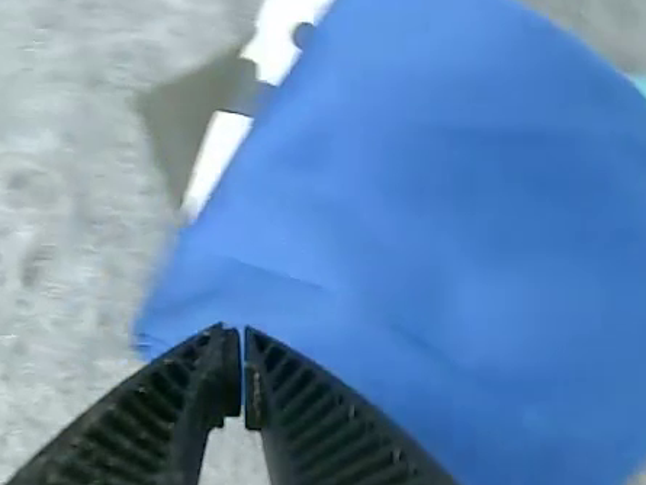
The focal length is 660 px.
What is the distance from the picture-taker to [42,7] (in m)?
0.257

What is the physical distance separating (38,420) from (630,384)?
22.6 cm

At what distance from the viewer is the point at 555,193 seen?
230mm

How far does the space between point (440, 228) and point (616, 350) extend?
7.3cm

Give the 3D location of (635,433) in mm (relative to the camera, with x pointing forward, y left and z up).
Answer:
(231, -106, -65)

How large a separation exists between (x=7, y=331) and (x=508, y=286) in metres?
0.195

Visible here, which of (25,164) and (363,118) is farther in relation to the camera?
(25,164)

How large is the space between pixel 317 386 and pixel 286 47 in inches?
6.15

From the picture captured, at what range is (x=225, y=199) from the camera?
0.223 meters

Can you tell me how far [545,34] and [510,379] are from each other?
0.116m

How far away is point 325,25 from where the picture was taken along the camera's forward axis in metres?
0.226

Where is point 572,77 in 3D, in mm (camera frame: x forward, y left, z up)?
(227, -83, 55)

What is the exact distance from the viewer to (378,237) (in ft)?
0.736

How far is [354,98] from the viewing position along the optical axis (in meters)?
0.224

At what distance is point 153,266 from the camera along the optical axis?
268 millimetres

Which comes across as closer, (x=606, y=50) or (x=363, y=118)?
(x=363, y=118)

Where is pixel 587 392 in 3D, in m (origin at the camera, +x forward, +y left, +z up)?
(0.230, -0.089, -0.051)

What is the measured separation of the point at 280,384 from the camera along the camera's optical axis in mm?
119

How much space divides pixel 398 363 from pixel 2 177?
172 mm

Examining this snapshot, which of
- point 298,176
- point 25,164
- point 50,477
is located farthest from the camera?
point 25,164

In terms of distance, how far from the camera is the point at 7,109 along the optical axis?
0.845ft

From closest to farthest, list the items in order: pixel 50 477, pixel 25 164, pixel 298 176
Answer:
pixel 50 477 < pixel 298 176 < pixel 25 164

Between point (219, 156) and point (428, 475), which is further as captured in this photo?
point (219, 156)
